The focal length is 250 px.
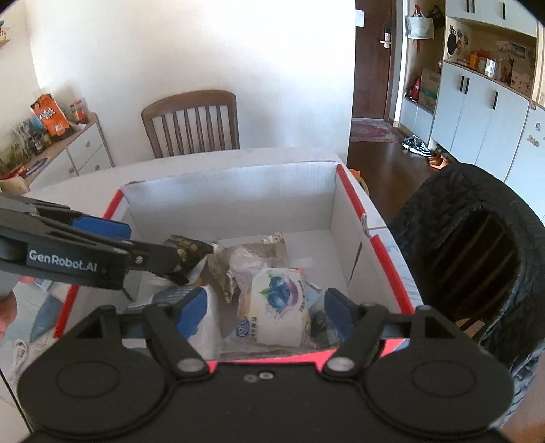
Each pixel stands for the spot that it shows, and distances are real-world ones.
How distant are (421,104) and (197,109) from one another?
7.340 feet

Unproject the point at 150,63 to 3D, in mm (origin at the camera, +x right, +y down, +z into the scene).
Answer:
(-531, -768, 868)

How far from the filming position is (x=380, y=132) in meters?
2.430

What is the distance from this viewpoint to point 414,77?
2.050m

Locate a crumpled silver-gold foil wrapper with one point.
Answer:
(248,262)

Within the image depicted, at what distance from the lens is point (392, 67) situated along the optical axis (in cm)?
220.1

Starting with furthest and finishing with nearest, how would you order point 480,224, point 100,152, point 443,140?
1. point 443,140
2. point 100,152
3. point 480,224

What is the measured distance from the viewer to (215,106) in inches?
40.76

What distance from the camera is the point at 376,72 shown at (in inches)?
89.99

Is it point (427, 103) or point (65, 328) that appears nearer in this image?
point (65, 328)

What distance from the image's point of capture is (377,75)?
7.573ft

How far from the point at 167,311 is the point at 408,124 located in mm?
3013

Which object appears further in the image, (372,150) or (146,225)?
(372,150)

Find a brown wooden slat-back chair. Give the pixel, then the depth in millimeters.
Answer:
[191, 122], 1087 millimeters

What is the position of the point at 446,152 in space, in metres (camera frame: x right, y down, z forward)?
(1.651, -0.739, 1.834)

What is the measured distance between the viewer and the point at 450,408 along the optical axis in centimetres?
3.3

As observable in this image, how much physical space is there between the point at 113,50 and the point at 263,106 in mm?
796

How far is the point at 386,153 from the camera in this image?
2.103 m

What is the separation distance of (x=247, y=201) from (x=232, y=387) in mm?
275
